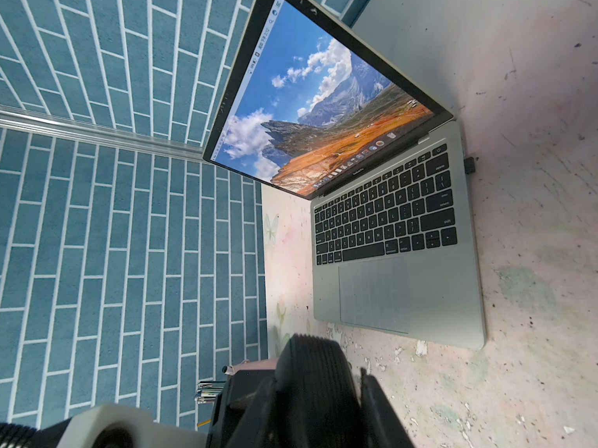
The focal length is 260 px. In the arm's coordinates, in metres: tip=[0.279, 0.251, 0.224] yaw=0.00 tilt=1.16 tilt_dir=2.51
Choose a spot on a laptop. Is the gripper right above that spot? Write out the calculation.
Laptop: at (329, 128)
Going straight down, the gripper lands at: (567, 328)
Offset right in the picture ≈ -0.163 m
Offset up in the picture ≈ 0.193 m
Picture right, in the arm's axes = (cos(yaw), sin(yaw)) = (cos(0.00), sin(0.00)) = (1.000, 0.000)
Picture up, in the arm's axes = (-sin(yaw), cos(yaw)) = (0.000, 1.000)
Move = offset right * picture right + offset up * picture up = -0.163 * (1.000, 0.000) + 0.193 * (0.000, 1.000) = (-0.163, 0.193) m
Goal = tip + move = (0.279, 0.251) + (-0.163, 0.193) = (0.116, 0.444) m
Length of the move = sqrt((-0.163)^2 + 0.193^2) = 0.253 m
Lined up (within 0.02 m)? 0.253 >= 0.02, so no
